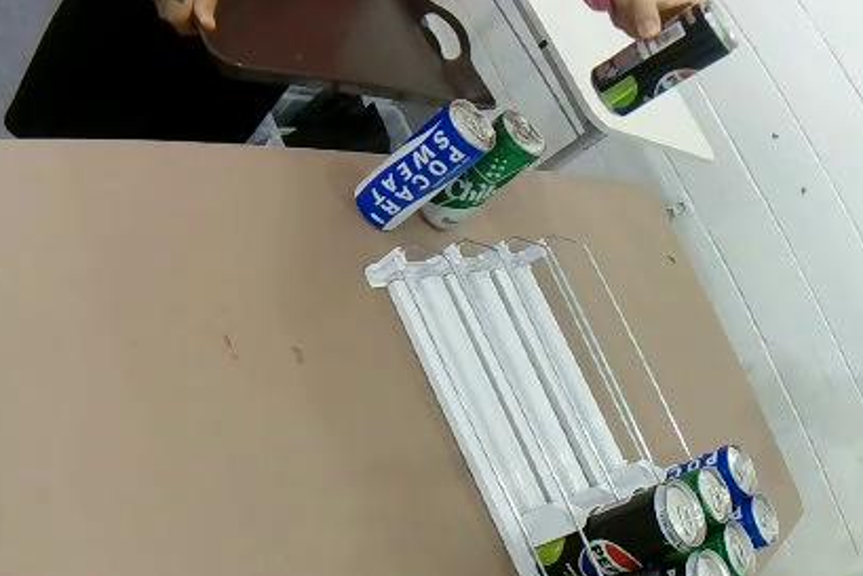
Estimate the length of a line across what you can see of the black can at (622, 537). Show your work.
Physical span: about 5.0 cm
Edge pixels: (610, 509), (636, 569)
Span in pixels = sqrt((636 - 610)^2 + (569 - 509)^2) = 65 px
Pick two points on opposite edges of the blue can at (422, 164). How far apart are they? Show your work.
Physical span: about 4.9 cm
Edge pixels: (405, 143), (442, 187)
Span in pixels = sqrt((442 - 405)^2 + (187 - 143)^2) = 57 px
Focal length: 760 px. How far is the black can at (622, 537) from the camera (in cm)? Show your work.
Depth = focal length * physical span / span in pixels = 760 * 5.0 / 65 = 58.5 cm
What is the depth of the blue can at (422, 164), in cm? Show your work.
Depth = focal length * physical span / span in pixels = 760 * 4.9 / 57 = 65.3 cm
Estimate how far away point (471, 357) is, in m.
0.68
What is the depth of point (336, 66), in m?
0.72
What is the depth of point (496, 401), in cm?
67.9
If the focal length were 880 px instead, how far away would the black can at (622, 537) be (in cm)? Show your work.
Depth = focal length * physical span / span in pixels = 880 * 5.0 / 65 = 67.7 cm
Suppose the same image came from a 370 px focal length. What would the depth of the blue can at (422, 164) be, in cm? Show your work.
Depth = focal length * physical span / span in pixels = 370 * 4.9 / 57 = 31.8 cm
